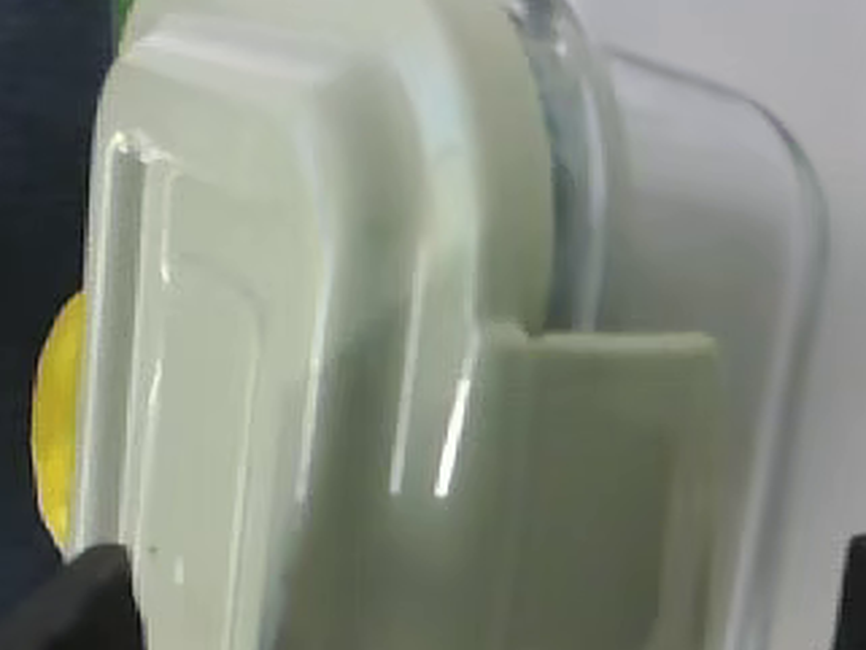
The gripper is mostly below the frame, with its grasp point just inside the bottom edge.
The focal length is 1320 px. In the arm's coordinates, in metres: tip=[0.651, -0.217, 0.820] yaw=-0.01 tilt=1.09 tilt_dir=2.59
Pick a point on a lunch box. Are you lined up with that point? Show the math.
Lunch box: pixel (435, 538)
Going straight down, the gripper lands at: (478, 630)
Offset right in the image ≈ 0.008 m (measured parallel to the ground, though from here the point appears left of the landing spot)
Offset up in the image ≈ 0.010 m
Image right, in the arm's axes = (cos(yaw), sin(yaw)) = (cos(-0.01), sin(-0.01)) = (1.000, -0.010)
Image up, in the arm's axes = (-sin(yaw), cos(yaw)) = (0.010, 1.000)
Move = offset right · image right + offset up · image up = 0.008 · (1.000, -0.010) + 0.010 · (0.010, 1.000) = (0.008, 0.010) m
New position = tip + move = (0.651, -0.217) + (0.008, 0.010) = (0.659, -0.207) m
Distance to move = √(0.008² + 0.010²) = 0.013 m
Lined up (within 0.02 m)? 0.013 < 0.02, so yes
